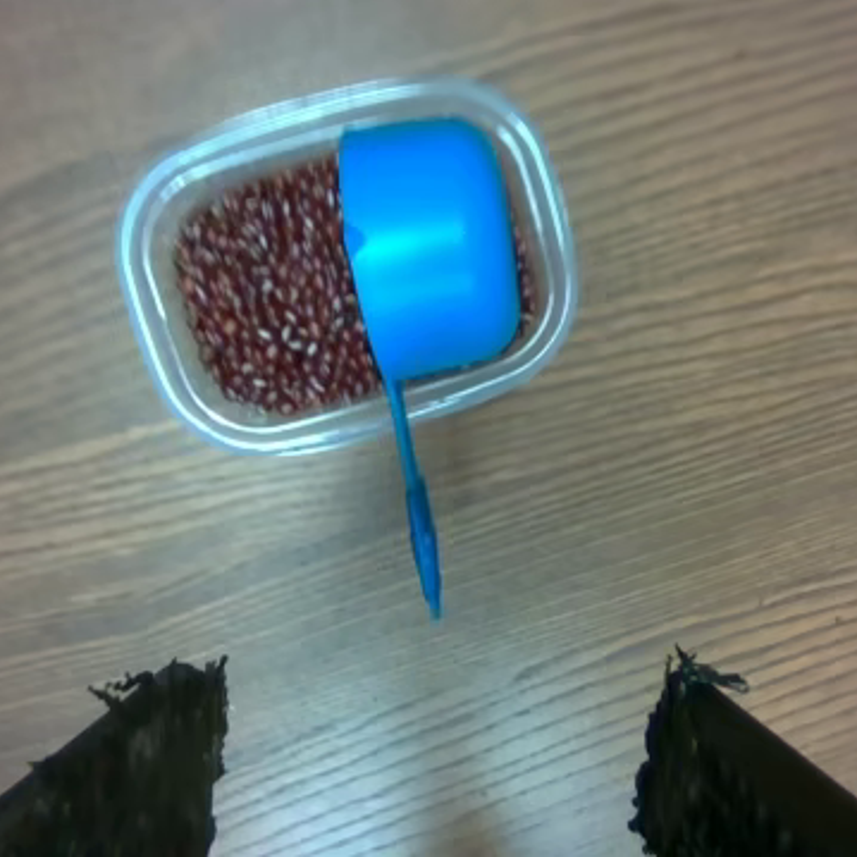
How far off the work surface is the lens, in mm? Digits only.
356
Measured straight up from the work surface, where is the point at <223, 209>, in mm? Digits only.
44
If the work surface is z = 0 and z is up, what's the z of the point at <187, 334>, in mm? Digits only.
51
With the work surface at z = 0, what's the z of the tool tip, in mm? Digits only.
267
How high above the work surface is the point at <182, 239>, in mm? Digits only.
48
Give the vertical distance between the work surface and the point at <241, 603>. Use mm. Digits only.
0
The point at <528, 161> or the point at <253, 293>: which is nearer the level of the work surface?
point at <253, 293>
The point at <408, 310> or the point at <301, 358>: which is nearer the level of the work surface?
point at <301, 358>
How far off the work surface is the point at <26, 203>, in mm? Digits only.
0
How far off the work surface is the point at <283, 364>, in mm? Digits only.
50
